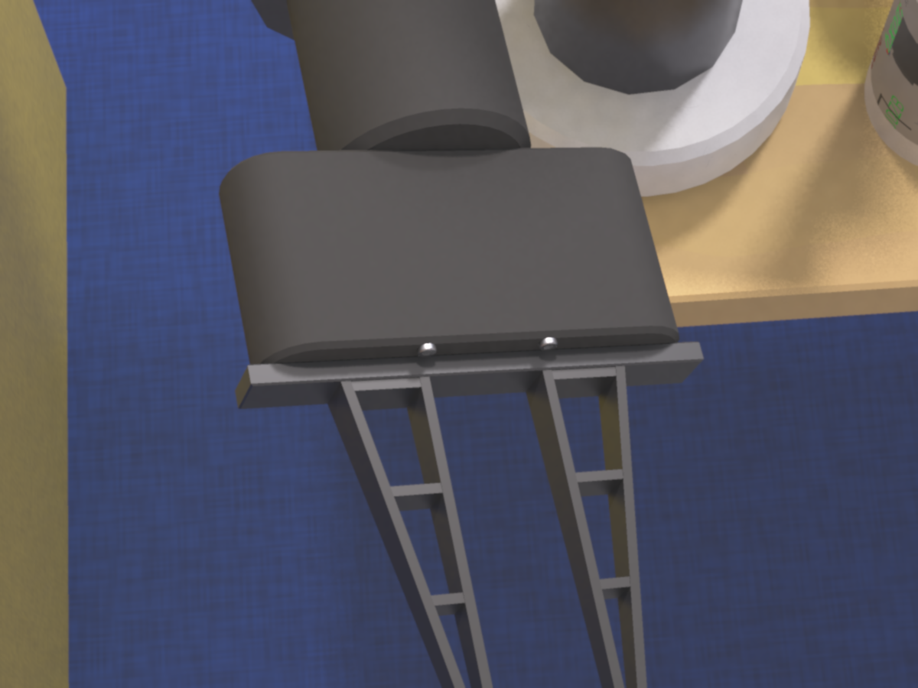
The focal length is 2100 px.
**Question:** What is the distance between the camera and the spot at [232, 635]?
**Answer:** About 1.55 m

**Question:** Tell me the distance from the viewpoint to the spot at [1, 110].
**Answer:** About 1.43 m

**Question:** Need depth of the spot at [535, 136] from the camera.
**Answer:** About 0.79 m

